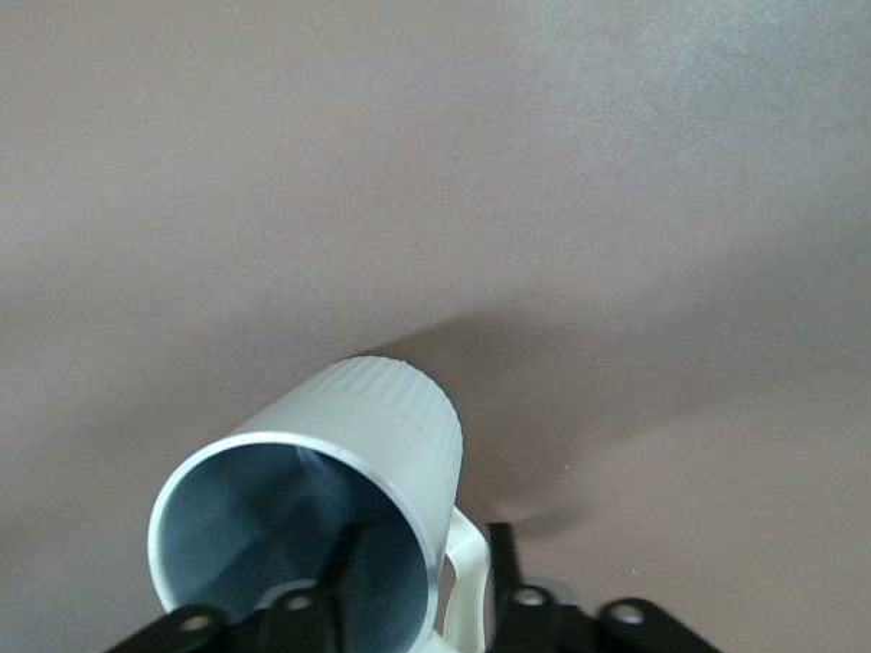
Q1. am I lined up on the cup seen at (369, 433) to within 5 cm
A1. yes

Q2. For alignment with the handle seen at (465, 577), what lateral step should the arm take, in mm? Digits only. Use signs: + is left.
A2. -11

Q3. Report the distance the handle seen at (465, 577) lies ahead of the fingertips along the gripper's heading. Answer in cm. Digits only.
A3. 4.7

